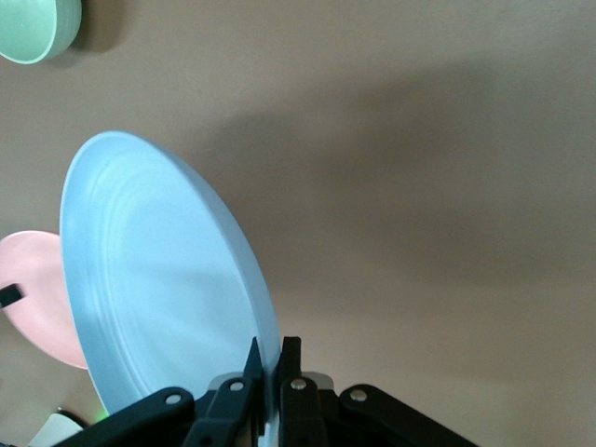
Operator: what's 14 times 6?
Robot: 14 times 6 is 84.
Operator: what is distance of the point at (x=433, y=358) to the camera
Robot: 16.1in.
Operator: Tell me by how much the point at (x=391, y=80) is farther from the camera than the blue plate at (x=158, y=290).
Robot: 3.4in.
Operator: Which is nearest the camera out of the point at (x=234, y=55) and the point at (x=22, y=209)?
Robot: The point at (x=234, y=55).
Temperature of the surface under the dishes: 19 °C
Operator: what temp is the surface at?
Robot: 19 °C
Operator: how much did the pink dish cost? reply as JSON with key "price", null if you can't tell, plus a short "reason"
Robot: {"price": null, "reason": "the photo doesn't show what it cost"}
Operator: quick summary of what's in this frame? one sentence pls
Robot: A black gripper is holding a light blue plate on edge over a plain beige-grey surface, with a pink dish and part of a mint green bowl or cup at the left.
